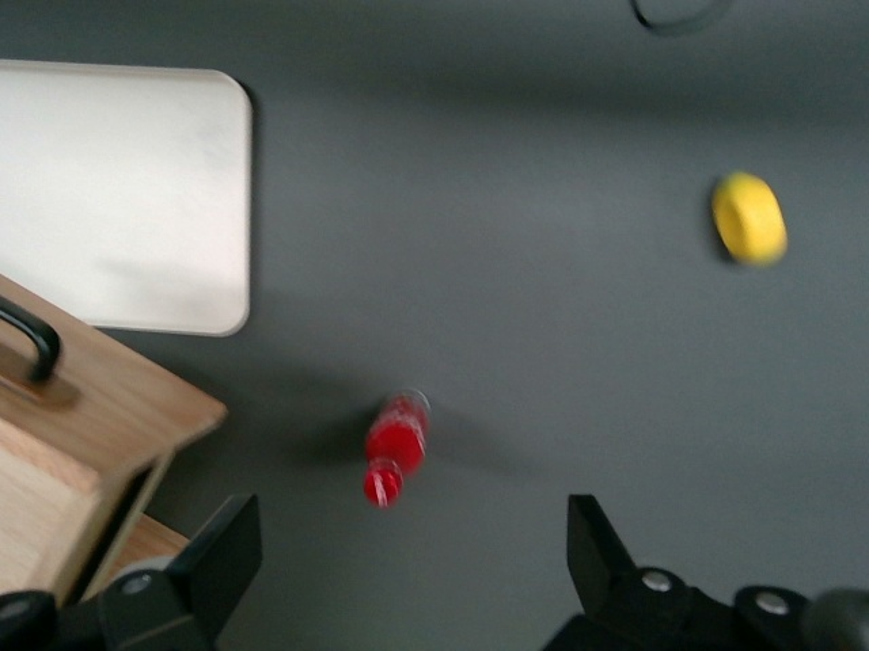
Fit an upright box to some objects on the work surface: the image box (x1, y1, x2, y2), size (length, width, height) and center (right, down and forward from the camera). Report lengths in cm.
1. red bottle: [364, 391, 430, 509], [4.8, 4.7, 18.5], [-3.2, 9.9, 48.7] cm

